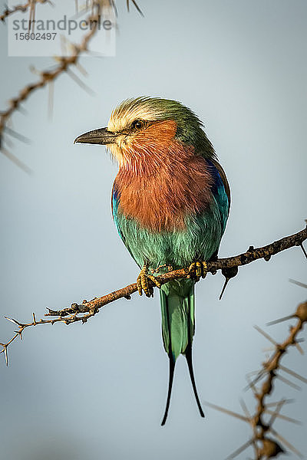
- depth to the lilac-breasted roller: 0.766 m
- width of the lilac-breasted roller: 0.115 m
